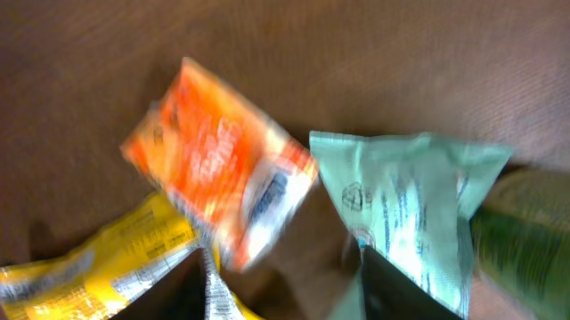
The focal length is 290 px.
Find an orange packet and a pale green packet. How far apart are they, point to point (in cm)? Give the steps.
Orange packet: at (234, 170), depth: about 12.1 cm
Pale green packet: at (408, 183), depth: about 10.7 cm
Difference in the image plane: about 6.7 cm
Depth difference = 12.1 - 10.7 = 1.4 cm
Straight-line distance = sqrt(difference in the image plane^2 + depth difference^2) = sqrt(6.7^2 + 1.4^2) = 6.8 cm
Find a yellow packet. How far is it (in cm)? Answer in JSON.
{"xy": [80, 285], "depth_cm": 13.5}
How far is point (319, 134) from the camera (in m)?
0.146
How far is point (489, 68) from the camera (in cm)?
13.9
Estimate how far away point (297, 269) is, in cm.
15.5
